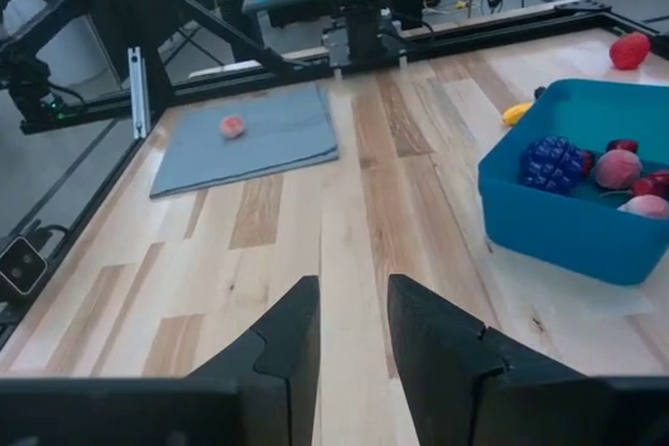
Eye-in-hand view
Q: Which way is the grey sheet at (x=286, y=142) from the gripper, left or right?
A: Left.
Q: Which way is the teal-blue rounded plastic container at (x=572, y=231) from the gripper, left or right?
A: Right.
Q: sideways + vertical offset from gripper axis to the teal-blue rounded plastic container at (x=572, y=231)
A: 16.3 centimeters right; 4.9 centimeters down.
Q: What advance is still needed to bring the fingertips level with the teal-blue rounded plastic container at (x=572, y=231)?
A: 15.9 centimeters.
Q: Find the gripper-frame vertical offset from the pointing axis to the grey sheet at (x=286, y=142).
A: 3.9 centimeters down.
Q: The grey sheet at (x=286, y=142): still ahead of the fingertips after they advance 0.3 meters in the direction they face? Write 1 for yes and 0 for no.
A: 1
